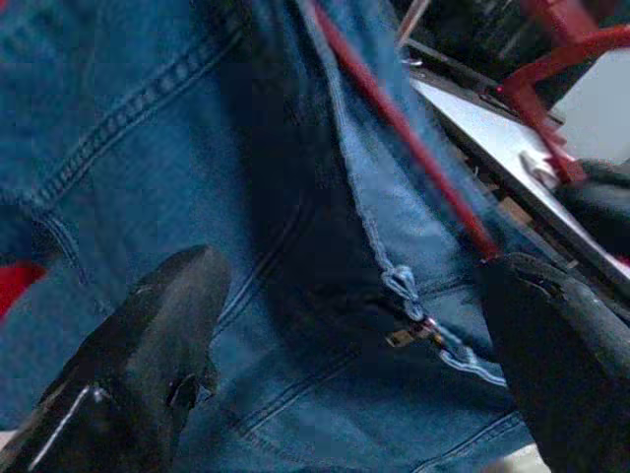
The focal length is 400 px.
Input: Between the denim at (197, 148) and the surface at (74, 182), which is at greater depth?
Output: I think the surface at (74, 182).
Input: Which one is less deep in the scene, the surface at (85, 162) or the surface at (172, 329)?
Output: The surface at (172, 329) sits closer.
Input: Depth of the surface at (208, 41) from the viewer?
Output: Depth: 0.155 m.
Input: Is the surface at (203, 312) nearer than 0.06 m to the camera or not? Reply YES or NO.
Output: NO
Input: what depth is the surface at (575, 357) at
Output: Somewhere near 0.067 m.
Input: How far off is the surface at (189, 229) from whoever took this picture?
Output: The camera is 0.191 m from the surface at (189, 229).
